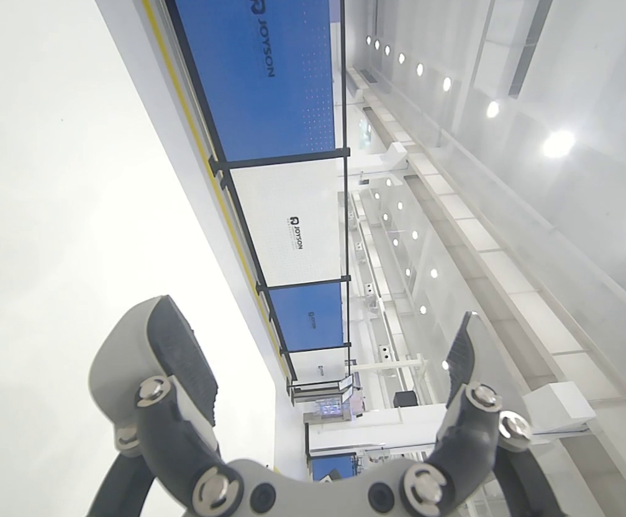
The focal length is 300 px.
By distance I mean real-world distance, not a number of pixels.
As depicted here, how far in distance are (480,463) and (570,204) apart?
360.2cm

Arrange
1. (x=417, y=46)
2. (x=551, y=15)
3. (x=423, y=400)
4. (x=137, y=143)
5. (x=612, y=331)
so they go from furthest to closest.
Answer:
(x=417, y=46) → (x=423, y=400) → (x=551, y=15) → (x=612, y=331) → (x=137, y=143)

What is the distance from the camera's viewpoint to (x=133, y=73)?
149.5cm

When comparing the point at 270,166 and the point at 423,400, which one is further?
the point at 423,400

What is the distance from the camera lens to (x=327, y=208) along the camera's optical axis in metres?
2.57

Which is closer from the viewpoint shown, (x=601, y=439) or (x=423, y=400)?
(x=601, y=439)

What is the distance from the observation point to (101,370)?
81mm

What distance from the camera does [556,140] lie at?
2.78m

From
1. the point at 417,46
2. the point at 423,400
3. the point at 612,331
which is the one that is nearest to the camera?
the point at 612,331

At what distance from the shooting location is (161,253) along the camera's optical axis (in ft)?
1.28

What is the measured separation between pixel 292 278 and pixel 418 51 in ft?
14.93

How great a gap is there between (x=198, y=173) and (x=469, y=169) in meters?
3.68

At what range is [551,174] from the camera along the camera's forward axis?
2861 millimetres

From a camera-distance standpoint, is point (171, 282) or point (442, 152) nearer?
point (171, 282)

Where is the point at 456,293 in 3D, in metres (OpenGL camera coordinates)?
(2.181, -0.536, -4.180)

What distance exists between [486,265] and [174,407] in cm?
409.9

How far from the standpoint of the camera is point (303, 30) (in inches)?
74.77

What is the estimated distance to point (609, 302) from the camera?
237.7 centimetres

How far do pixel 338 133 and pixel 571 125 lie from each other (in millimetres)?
2190

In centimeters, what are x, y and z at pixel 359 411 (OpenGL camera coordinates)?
(68.9, -227.8, -392.2)

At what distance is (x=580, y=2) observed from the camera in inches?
95.35

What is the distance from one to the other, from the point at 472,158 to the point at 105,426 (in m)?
4.65

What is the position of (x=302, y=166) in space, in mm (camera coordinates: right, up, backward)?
(-77, 713, -2365)
